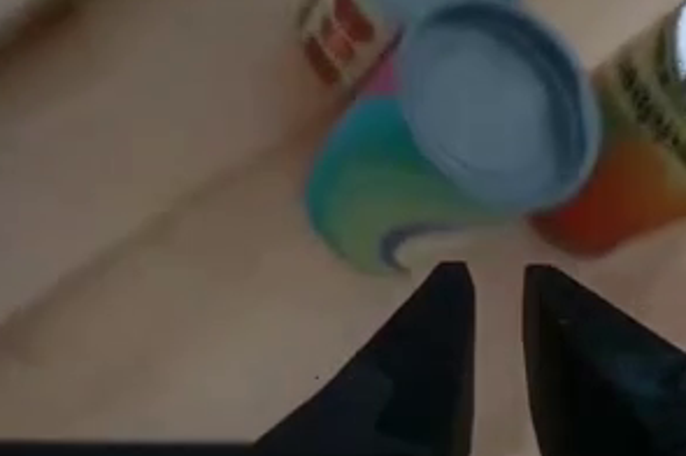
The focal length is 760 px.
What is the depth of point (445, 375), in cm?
7.0
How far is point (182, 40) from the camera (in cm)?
26.1
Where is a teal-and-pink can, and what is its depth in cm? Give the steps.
Pixel: (463, 143)
Endpoints: (402, 37), (479, 224)
Span in the image = √((479 − 402)² + (224 − 37)²) = 202 px
Real span ≈ 5.4 cm
Distance from the camera = focal length × real span ÷ span in the image = 760 × 5.4 ÷ 202 = 20.3 cm
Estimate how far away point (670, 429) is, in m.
0.061
